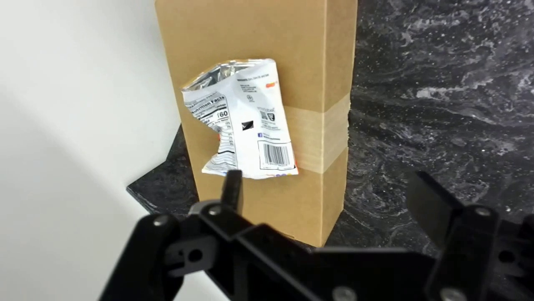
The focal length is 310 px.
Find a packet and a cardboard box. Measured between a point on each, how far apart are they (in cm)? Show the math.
Packet: pixel (260, 125), depth: about 34.0 cm
Cardboard box: pixel (250, 37), depth: about 31.5 cm
Offset in the image plane: about 8.9 cm
Depth offset = 34.0 - 31.5 = 2.5 cm
Total distance = sqrt(offset in the image plane^2 + depth offset^2) = sqrt(8.9^2 + 2.5^2) = 9.2 cm
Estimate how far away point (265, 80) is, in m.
0.306
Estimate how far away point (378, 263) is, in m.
0.091
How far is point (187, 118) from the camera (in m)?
0.423
